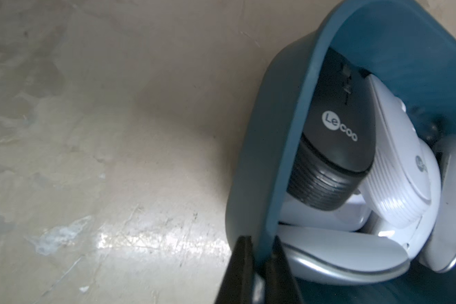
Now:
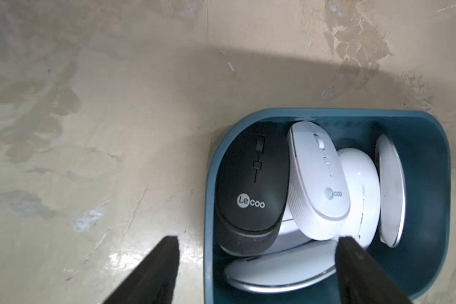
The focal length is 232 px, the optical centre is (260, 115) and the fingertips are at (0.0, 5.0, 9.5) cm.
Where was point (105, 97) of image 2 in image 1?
[99, 80]
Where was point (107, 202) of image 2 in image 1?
[85, 219]
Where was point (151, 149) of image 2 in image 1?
[151, 157]
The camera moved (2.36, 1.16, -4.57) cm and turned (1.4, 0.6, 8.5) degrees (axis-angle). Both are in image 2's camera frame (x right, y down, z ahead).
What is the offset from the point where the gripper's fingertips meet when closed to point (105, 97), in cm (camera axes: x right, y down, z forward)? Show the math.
Same point in image 1: (99, 80)
Lens distortion: small, but non-square pixels can throw off triangulation
Depth: about 17.5 cm
Right of the camera = (x - centre x) * depth / focal length = (105 - 260) * 17.5 / 232 = -11.7 cm
Down from the camera = (y - centre y) * depth / focal length = (97 - 115) * 17.5 / 232 = -1.4 cm
From the fingertips = (right, down, depth) - fingertips = (-11.7, -1.4, 17.5) - (0.0, 5.0, 9.5) = (-11.7, -6.4, 8.0) cm
Between the fingers? no
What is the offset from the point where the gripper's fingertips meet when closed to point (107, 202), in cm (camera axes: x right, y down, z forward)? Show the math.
Same point in image 1: (85, 219)
Lens distortion: small
With the camera's turn undone = (85, 219) rotated by (-1.4, -0.6, -8.5) degrees = (97, 252)
Disparity in y = 252 - 202 = 50 px
Pixels from centre = 252 - 115 = 137 px
Depth = (focal length * move down - pixels from centre * move ahead) / disparity = (232 * 1.16 - 137 * (-4.57)) / 50 = (269.12 - (-626.09)) / 50 = 895.21 / 50 = 17.9 cm
Right of the camera: about -11.8 cm
Down from the camera: about 6.3 cm
From the fingertips = (right, down, depth) - fingertips = (-11.8, 6.3, 17.9) - (0.0, 5.0, 9.5) = (-11.8, 1.3, 8.4) cm
Between the fingers? no
